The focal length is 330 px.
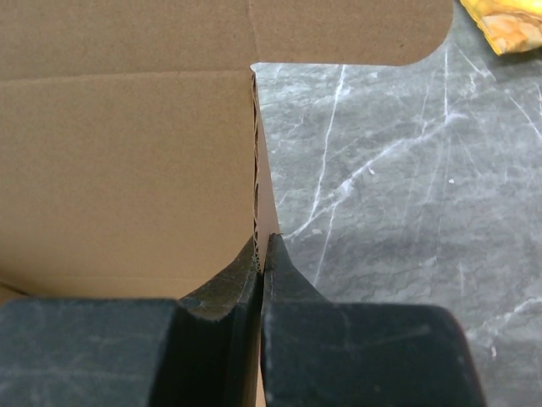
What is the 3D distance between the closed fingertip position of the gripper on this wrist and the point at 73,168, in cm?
9.7

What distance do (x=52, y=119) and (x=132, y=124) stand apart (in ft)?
0.110

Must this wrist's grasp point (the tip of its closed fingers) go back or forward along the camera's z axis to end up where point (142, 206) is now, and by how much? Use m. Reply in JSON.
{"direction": "forward", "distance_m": 0.024}

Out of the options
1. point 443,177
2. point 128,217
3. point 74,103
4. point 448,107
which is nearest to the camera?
point 74,103

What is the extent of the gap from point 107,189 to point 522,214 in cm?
34.1

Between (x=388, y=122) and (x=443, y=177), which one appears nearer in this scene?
(x=443, y=177)

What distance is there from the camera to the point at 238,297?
0.262ft

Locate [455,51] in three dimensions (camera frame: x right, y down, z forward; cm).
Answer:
(20.4, -17.3, 37.9)

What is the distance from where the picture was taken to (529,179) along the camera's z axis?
315mm

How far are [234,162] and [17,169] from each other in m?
0.109

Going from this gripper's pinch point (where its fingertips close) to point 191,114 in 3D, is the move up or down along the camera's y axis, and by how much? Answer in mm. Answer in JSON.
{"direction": "up", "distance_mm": 51}

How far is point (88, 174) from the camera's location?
15.7cm

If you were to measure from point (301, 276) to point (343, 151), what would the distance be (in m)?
0.273

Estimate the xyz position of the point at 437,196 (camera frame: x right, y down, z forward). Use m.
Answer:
(0.155, -0.005, 0.320)

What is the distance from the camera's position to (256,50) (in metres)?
0.096

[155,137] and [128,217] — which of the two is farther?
[128,217]

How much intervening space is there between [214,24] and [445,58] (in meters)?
0.371

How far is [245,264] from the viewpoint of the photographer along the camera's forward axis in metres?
0.106

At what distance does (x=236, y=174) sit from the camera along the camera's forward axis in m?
0.147

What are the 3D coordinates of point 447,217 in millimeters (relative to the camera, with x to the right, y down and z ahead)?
(160, 15, 312)

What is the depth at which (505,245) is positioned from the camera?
296 millimetres

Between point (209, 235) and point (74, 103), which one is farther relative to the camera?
point (209, 235)

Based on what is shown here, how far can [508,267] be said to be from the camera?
289 mm

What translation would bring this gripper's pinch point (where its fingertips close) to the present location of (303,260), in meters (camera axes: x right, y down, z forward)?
(0.030, 0.037, 0.164)

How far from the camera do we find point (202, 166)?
0.477 feet

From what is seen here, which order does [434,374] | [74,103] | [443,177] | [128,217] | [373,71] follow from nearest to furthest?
[434,374] < [74,103] < [128,217] < [443,177] < [373,71]

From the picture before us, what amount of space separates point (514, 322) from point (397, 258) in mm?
104
